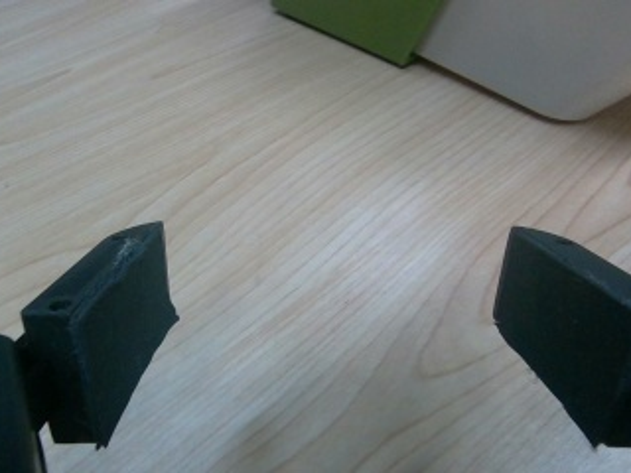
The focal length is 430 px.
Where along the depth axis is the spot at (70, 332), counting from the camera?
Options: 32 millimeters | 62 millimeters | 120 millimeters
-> 62 millimeters
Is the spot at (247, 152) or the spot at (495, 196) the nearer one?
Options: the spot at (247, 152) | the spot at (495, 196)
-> the spot at (495, 196)
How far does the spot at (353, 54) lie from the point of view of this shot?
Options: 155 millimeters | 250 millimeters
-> 250 millimeters
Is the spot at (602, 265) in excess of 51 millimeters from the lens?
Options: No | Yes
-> Yes
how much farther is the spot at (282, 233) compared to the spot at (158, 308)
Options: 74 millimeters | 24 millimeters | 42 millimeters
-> 74 millimeters
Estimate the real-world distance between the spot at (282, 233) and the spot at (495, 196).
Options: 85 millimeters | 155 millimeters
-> 85 millimeters
